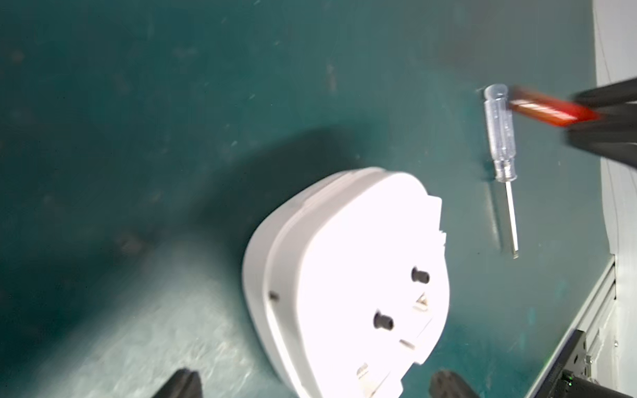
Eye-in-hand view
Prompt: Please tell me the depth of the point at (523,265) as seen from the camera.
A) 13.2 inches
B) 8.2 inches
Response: A) 13.2 inches

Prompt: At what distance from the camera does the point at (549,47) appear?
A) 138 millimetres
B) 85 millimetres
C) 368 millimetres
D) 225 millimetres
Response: C) 368 millimetres

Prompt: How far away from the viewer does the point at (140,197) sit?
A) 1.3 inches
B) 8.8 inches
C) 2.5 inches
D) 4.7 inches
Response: D) 4.7 inches

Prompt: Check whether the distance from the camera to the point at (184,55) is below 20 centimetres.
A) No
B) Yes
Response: B) Yes

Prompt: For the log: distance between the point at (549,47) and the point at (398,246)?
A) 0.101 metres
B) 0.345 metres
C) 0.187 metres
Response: B) 0.345 metres

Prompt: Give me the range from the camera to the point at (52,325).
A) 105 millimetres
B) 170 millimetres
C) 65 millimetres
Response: A) 105 millimetres

